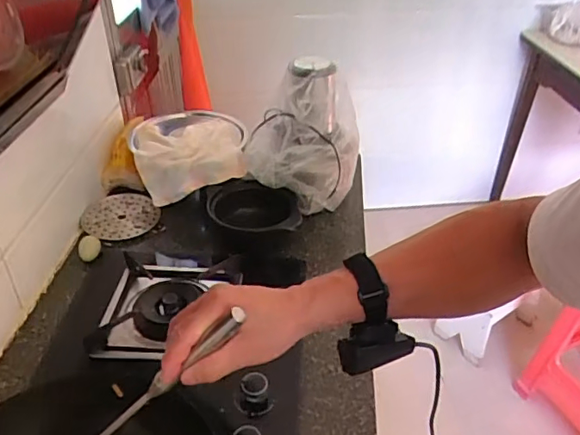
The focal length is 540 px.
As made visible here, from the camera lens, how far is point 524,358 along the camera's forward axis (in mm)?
1927

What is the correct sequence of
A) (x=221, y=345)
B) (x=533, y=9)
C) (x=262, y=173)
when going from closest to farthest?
(x=221, y=345), (x=262, y=173), (x=533, y=9)

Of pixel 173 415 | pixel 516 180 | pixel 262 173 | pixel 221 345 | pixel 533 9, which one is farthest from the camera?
pixel 516 180

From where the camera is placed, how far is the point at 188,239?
1.33 meters

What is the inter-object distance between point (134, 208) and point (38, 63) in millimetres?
389

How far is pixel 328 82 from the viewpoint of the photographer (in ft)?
3.72

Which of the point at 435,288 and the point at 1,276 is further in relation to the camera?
the point at 1,276

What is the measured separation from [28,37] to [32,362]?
2.788 ft

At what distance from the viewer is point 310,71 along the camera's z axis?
3.684 ft

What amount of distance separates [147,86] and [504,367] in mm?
1556

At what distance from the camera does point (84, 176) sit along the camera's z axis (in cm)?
145.0

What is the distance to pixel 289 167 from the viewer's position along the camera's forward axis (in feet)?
3.70

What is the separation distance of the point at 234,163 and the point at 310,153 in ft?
0.57

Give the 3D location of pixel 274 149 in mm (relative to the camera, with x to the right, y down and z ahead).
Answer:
(-33, -145, 1150)

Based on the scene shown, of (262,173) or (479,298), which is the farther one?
(262,173)

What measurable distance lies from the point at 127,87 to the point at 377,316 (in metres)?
1.19

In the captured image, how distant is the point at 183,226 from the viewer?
1277mm

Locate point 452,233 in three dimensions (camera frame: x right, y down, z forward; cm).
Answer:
(15.2, 1.5, 50.4)

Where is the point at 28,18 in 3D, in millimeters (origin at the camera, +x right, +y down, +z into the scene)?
(-588, -447, 1213)

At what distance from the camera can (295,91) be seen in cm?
109.9

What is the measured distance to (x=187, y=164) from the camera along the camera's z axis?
3.778 ft

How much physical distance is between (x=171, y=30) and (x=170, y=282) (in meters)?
1.09

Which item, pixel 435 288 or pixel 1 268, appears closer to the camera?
pixel 435 288
